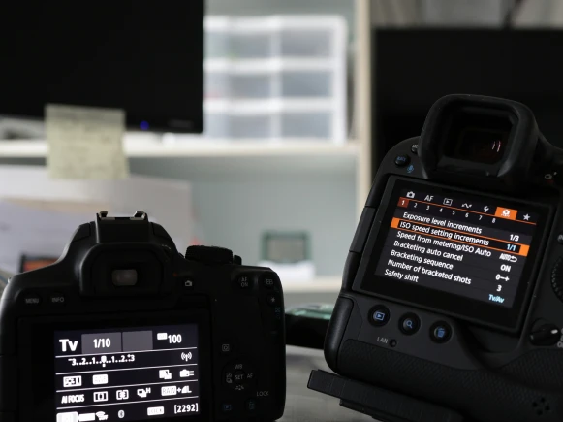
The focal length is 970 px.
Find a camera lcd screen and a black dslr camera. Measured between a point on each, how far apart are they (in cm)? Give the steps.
Camera lcd screen: pixel (455, 250), depth ≈ 50.2 cm
Black dslr camera: pixel (510, 287), depth ≈ 48.7 cm
Gap across the image ≈ 3.1 cm
Depth gap = 50.2 − 48.7 = 1.5 cm
Total distance = √(gap across the image² + depth gap²) = √(3.1² + 1.5²) = 3.4 cm
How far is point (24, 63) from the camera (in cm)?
70.5
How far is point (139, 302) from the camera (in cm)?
49.3
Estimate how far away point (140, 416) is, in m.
0.49
